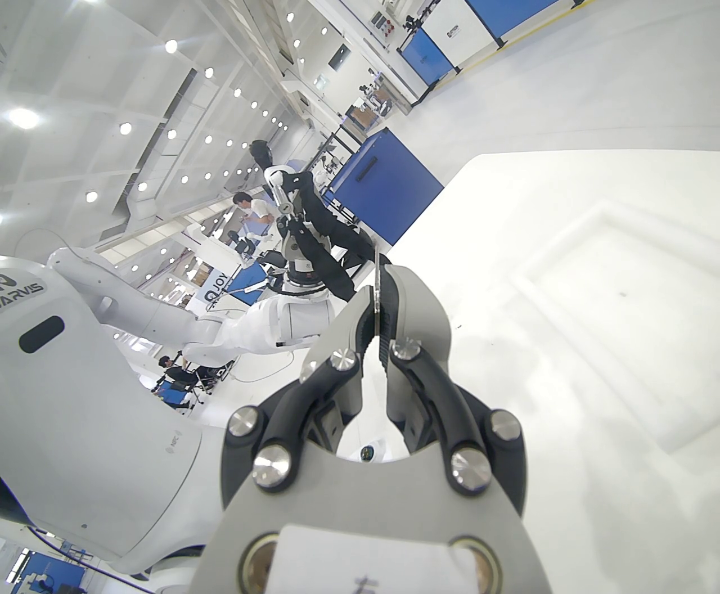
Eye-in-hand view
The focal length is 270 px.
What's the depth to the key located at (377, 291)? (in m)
0.122 m
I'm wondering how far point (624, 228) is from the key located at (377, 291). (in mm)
364 mm
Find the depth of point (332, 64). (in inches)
229.6 in
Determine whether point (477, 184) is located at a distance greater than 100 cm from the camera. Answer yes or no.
No
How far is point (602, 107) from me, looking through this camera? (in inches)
56.7 in
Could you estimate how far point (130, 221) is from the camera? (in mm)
4696 mm
